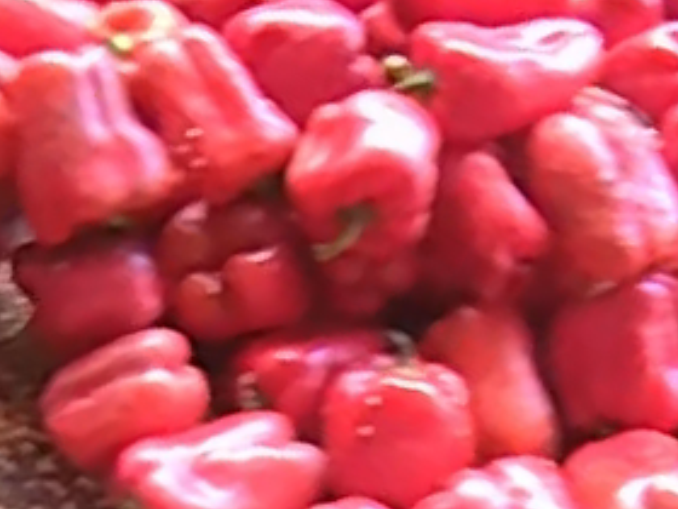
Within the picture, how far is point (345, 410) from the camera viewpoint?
77.6 cm

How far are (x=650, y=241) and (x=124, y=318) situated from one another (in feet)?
1.042

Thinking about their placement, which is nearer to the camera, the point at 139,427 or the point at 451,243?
the point at 139,427

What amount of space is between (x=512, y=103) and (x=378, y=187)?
10.8 centimetres

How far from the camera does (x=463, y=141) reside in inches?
33.55

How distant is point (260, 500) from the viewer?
75.2 cm

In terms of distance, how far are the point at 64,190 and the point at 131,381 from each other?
0.116 meters

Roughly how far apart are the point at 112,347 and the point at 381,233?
17.0 cm

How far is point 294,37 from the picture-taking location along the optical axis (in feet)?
2.806

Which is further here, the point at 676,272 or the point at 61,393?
the point at 676,272

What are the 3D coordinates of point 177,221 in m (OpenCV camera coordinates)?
(-0.099, -0.020, 0.848)

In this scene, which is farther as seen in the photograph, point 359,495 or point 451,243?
point 451,243

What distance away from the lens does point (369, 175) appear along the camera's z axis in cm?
79.8

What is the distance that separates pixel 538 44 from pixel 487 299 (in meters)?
0.171

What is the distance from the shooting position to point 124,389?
77.5 cm

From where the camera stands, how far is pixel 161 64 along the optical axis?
842mm

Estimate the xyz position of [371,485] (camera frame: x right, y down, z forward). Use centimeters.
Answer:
(1.8, 13.0, 76.8)

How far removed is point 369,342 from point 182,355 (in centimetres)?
11.8

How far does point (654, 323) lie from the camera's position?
0.836 meters

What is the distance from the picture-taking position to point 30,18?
952mm

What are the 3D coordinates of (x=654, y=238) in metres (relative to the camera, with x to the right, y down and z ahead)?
(0.191, -0.009, 0.827)
